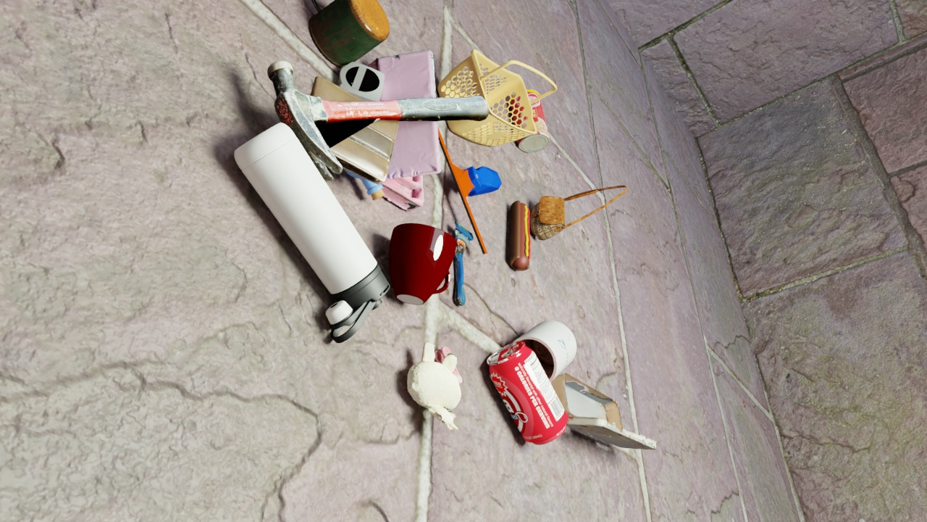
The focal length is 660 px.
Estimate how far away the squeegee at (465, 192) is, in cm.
113.5
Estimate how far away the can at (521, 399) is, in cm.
98.1
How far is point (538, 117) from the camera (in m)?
1.386
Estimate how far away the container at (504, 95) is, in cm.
119.8
